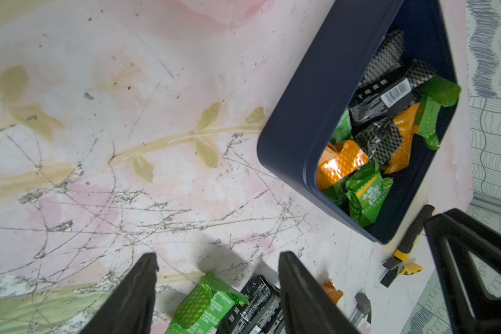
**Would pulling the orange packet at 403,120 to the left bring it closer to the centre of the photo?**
yes

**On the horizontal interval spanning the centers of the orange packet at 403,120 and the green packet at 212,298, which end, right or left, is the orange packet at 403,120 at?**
right

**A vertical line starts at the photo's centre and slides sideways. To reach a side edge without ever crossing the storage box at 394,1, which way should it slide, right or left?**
left

